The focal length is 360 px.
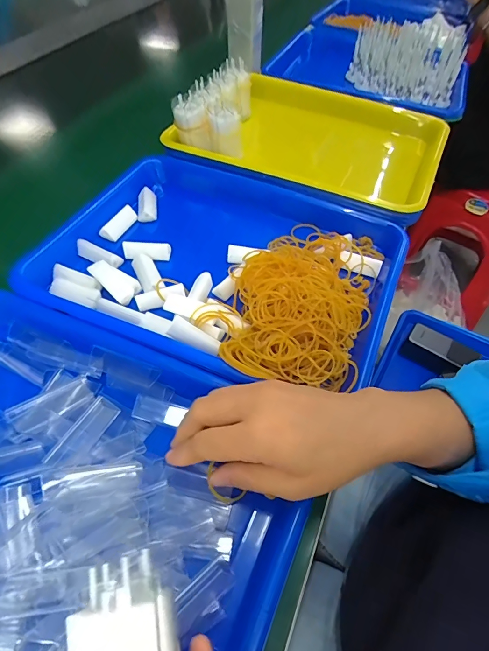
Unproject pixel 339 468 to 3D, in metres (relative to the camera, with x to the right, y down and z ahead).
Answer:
(0.056, 0.085, 0.204)

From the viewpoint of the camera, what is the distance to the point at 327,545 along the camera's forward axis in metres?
0.408

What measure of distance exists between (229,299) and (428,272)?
80.8 centimetres

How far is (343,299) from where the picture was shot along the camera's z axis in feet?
1.122

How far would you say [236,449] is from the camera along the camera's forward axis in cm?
21.2

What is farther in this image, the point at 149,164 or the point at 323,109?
the point at 323,109

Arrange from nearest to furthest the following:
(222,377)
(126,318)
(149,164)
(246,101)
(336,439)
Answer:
(336,439)
(222,377)
(126,318)
(149,164)
(246,101)

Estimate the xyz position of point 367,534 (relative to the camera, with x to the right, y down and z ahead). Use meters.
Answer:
(0.130, 0.221, 0.359)

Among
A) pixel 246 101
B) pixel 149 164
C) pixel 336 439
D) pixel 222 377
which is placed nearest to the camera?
pixel 336 439

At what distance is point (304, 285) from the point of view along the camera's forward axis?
1.042 feet

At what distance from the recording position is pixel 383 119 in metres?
0.563

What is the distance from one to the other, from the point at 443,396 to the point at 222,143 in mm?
383

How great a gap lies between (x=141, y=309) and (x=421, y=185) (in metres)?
0.560

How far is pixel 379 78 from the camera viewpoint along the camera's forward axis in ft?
2.154

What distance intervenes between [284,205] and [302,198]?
2.2 cm

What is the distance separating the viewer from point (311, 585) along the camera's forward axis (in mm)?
364

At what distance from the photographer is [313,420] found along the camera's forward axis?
211mm

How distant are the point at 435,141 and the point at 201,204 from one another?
37.7cm

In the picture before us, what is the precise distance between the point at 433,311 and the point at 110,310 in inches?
43.45

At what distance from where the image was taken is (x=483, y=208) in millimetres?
1056

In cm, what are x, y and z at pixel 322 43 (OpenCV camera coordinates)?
(16.2, -57.2, 77.4)

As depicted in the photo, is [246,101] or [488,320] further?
[488,320]

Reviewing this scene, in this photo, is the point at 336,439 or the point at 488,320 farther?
the point at 488,320
